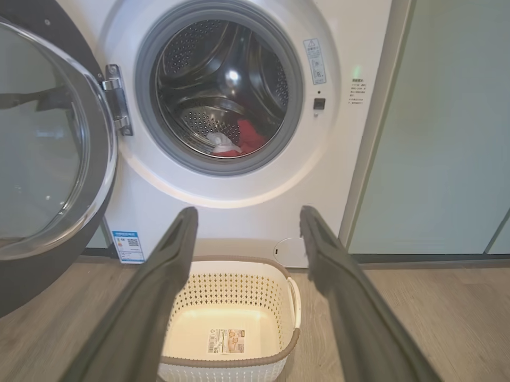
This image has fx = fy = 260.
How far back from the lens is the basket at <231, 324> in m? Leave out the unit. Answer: 0.613
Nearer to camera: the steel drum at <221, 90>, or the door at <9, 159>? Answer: door
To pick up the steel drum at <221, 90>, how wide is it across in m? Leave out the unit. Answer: 0.259
